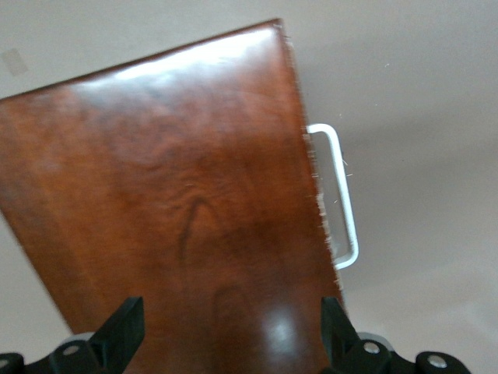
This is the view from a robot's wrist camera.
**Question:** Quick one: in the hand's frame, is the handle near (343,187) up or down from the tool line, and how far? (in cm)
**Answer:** up by 3.9

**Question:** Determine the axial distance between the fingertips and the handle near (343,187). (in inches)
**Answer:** 12.6

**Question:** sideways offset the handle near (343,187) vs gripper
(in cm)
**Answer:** right by 15.6

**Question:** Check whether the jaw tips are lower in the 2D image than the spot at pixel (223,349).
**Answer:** no

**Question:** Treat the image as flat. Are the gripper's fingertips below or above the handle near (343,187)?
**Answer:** below

